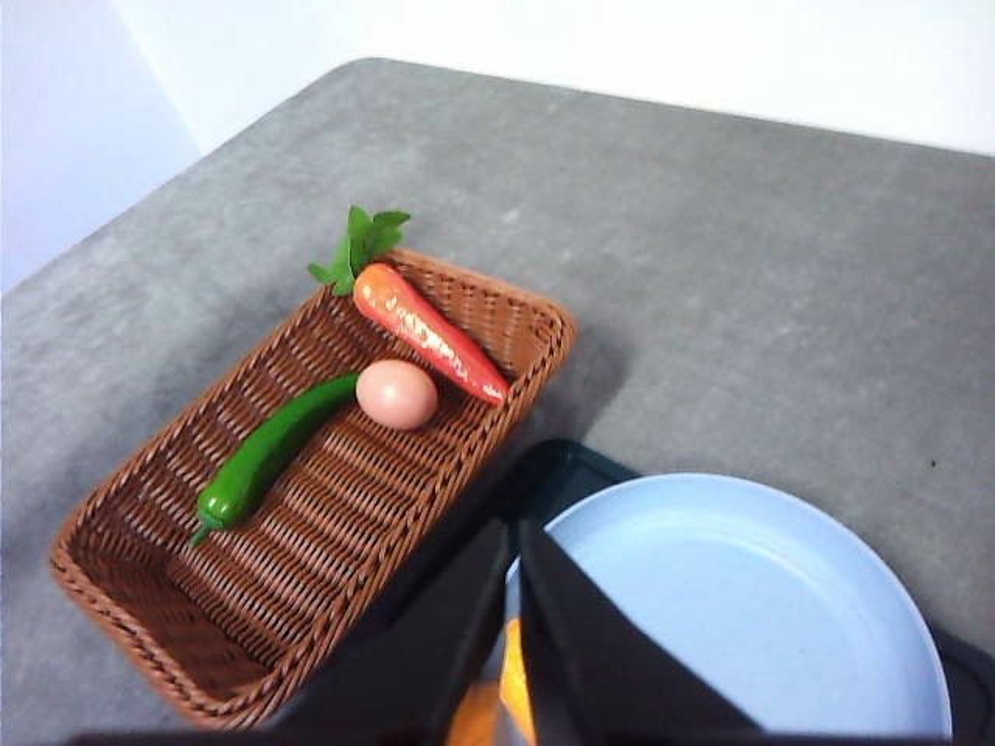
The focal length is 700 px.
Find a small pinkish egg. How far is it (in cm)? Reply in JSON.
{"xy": [395, 392], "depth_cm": 43.5}
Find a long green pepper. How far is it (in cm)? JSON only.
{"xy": [237, 490], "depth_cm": 41.9}
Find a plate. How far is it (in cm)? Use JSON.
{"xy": [743, 582], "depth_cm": 34.9}
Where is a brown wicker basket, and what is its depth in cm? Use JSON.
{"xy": [229, 620], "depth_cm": 39.6}
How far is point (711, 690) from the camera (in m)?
0.07
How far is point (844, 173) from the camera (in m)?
0.55
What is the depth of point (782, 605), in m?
0.34
